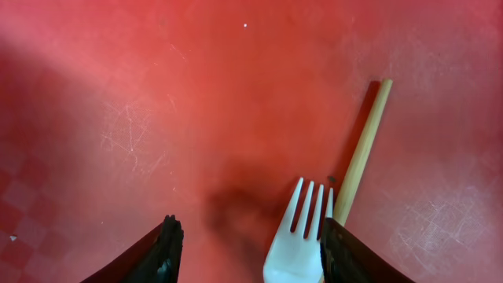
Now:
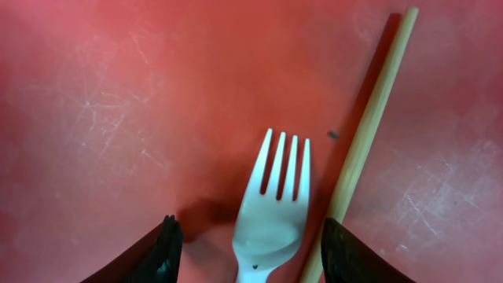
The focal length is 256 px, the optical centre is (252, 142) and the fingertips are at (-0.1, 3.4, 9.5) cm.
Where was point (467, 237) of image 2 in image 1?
[455, 271]
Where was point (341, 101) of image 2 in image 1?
[335, 150]
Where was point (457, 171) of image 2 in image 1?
[442, 211]
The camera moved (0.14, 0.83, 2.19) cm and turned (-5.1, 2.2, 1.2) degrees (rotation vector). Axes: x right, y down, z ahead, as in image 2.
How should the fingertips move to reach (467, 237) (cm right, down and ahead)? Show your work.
In image 1: (455, 271)
Lens distortion: small
With the camera's turn undone = (455, 271) rotated by (5.1, -2.2, -1.2) degrees = (434, 237)
Parallax in x = 434 - 467 = -33 px
Pixels from centre = 434 - 252 = 182 px
Depth = (focal length · move right - pixels from centre · move ahead) / parallax = (256 · 0.14 - 182 · 2.19) / (-33) = (35.84 - 398.58) / (-33) = -362.74 / (-33) = 11.0 cm
Right of the camera ≈ 9.4 cm
Down from the camera ≈ 4.1 cm
Offset = (right, down, depth) - fingertips = (9.4, 4.1, 11.0) - (-0.1, 3.4, 9.5) = (9.5, 0.7, 1.5) cm
If I closed now, would that point be between the fingertips? no
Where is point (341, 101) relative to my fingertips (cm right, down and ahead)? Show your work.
In image 1: (335, 150)
Lens distortion: small
With the camera's turn undone = (335, 150) rotated by (5.1, -2.2, -1.2) degrees = (324, 126)
Parallax in y = 126 - 101 = 25 px
Pixels from centre = 126 - 142 = -16 px
Depth = (focal length · move down - pixels from centre · move ahead) / parallax = (256 · 0.83 - (-16) · 2.19) / 25 = (212.48 - (-35.04)) / 25 = 247.52 / 25 = 9.9 cm
Right of the camera = (x - centre x) · depth / focal length = (341 - 252) · 9.9 / 256 = 3.4 cm
Down from the camera = (y - centre y) · depth / focal length = (101 - 142) · 9.9 / 256 = -1.6 cm
Offset = (right, down, depth) - fingertips = (3.4, -1.6, 9.9) - (-0.1, 3.4, 9.5) = (3.5, -5.0, 0.4) cm
If I closed now, would that point be between the fingertips? no
